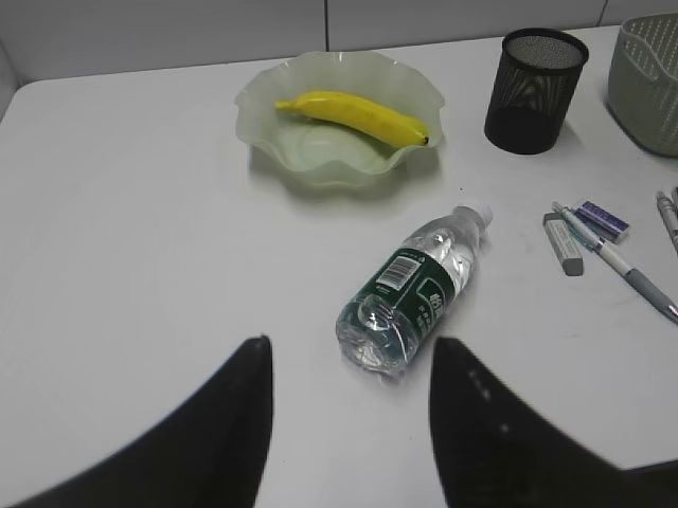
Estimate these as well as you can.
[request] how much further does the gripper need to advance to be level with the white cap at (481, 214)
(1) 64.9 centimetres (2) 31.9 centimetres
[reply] (2) 31.9 centimetres
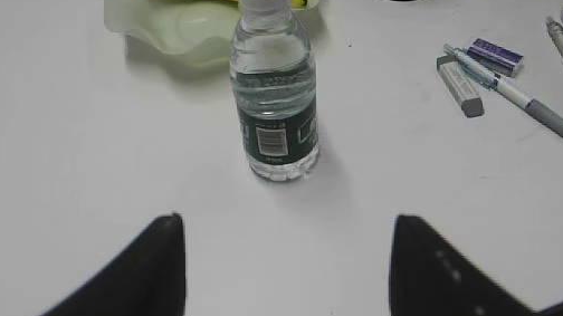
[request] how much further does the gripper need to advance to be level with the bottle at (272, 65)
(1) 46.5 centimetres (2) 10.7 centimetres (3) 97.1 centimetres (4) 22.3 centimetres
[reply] (4) 22.3 centimetres
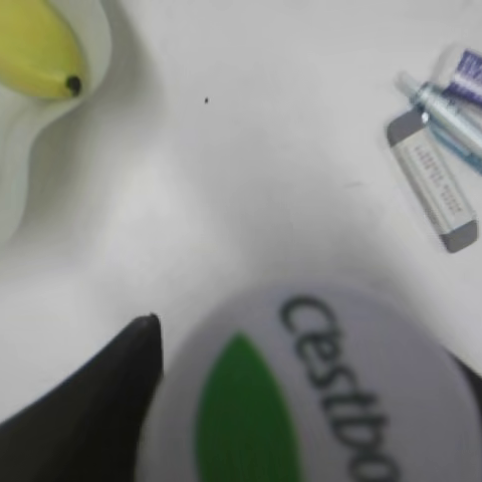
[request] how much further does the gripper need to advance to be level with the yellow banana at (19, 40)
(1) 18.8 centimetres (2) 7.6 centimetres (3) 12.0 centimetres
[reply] (2) 7.6 centimetres
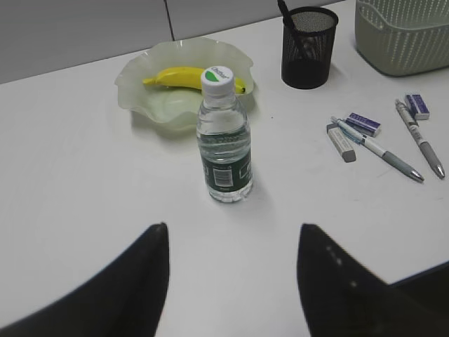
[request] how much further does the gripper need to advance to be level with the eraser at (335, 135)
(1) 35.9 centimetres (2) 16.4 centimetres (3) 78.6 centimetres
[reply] (1) 35.9 centimetres
